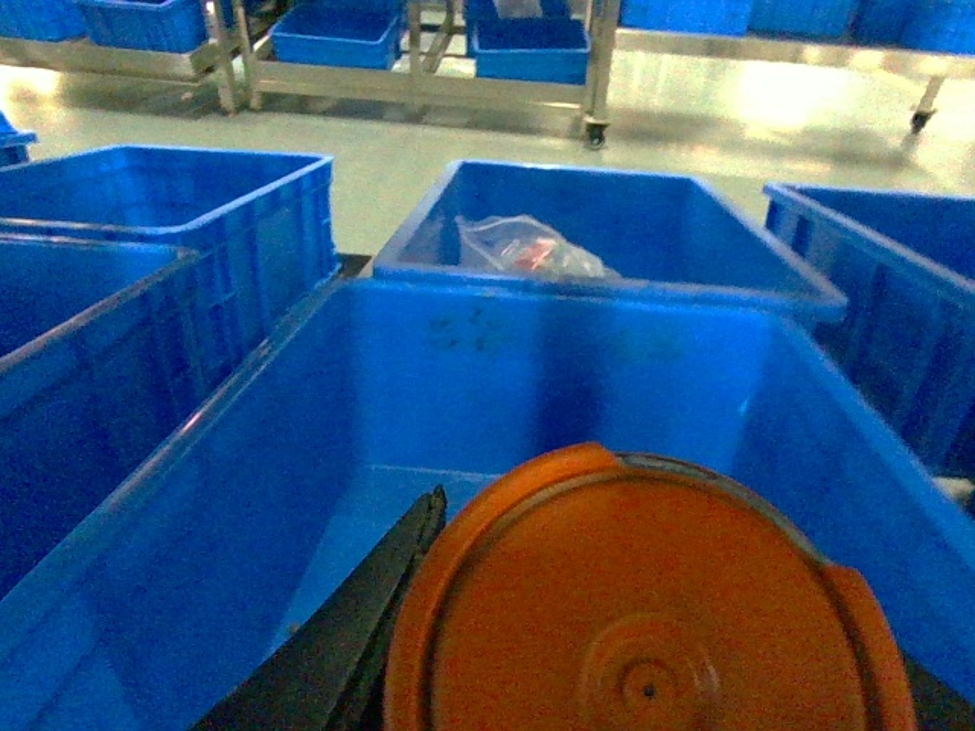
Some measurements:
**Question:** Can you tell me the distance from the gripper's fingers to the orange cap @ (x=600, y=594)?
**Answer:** ~4.0 centimetres.

